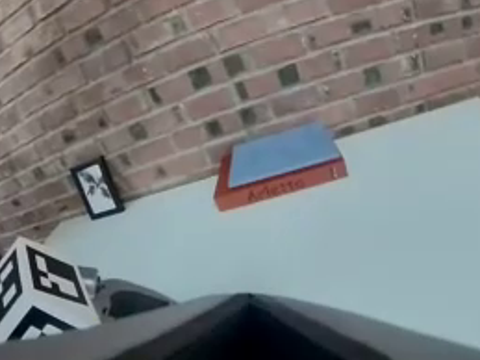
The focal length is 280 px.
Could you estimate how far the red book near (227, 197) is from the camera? 51.9 cm from the camera.
